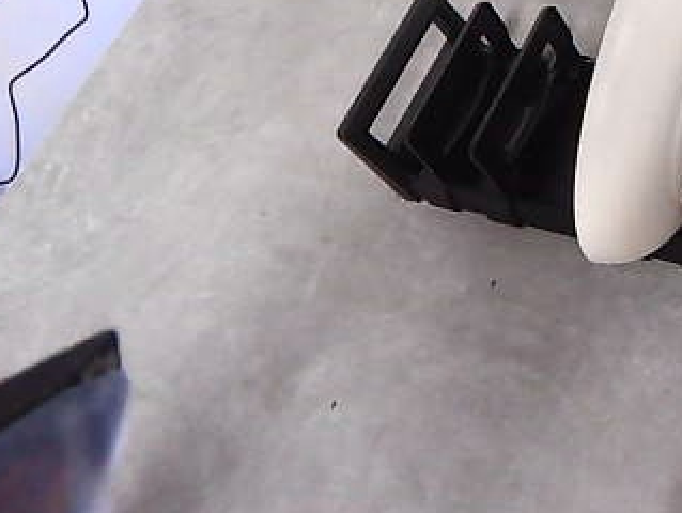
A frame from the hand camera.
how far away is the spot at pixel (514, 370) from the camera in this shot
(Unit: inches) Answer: roughly 20.9 in
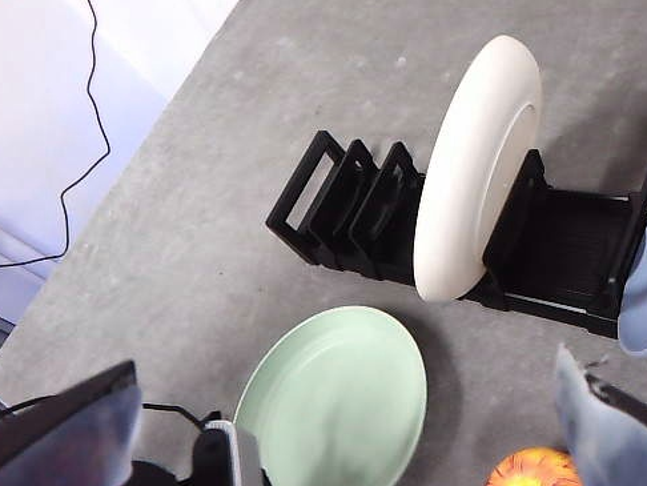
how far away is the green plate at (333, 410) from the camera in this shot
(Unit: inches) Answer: roughly 20.8 in
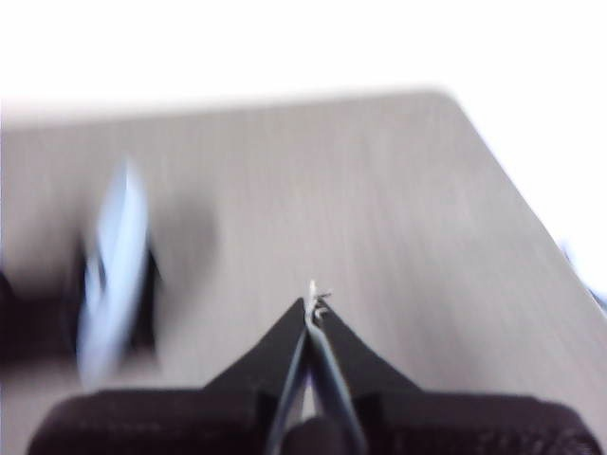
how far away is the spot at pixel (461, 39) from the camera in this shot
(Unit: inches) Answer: roughly 29.8 in
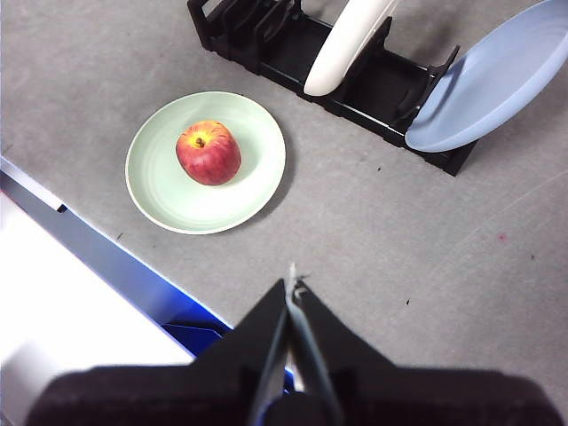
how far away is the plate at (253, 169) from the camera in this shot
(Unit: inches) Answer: roughly 20.0 in
